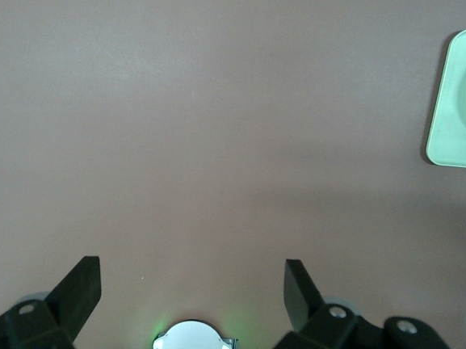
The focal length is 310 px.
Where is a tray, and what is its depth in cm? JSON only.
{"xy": [448, 107], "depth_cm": 62.3}
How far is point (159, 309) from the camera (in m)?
0.74
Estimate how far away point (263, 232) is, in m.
0.69
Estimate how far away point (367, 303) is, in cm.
71.4
